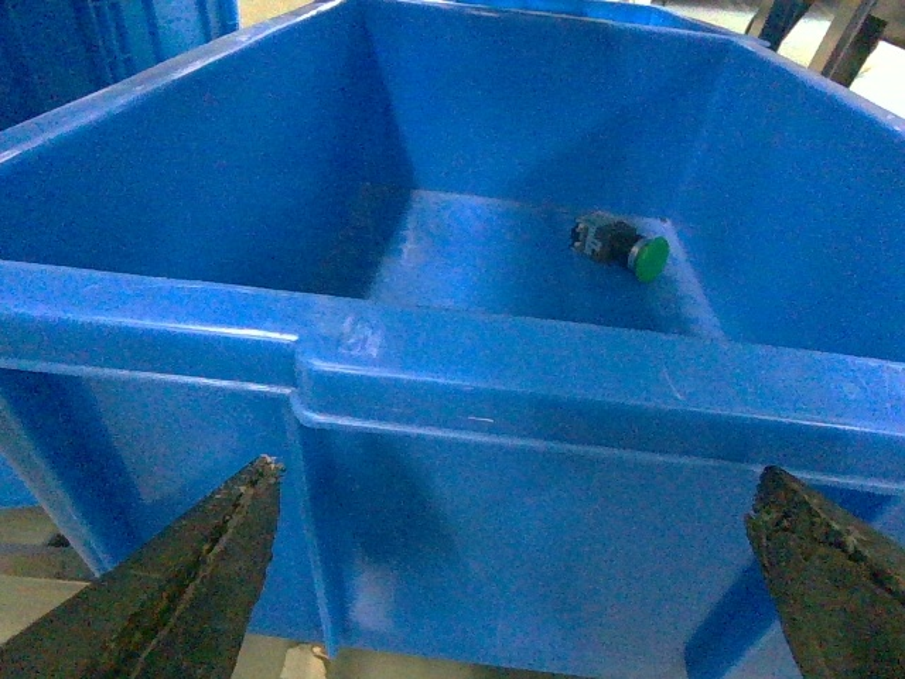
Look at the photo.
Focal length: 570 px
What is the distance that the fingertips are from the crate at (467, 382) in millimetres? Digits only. 19
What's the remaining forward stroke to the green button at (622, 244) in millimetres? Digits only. 376
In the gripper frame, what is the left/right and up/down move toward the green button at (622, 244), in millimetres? right by 118, down by 88
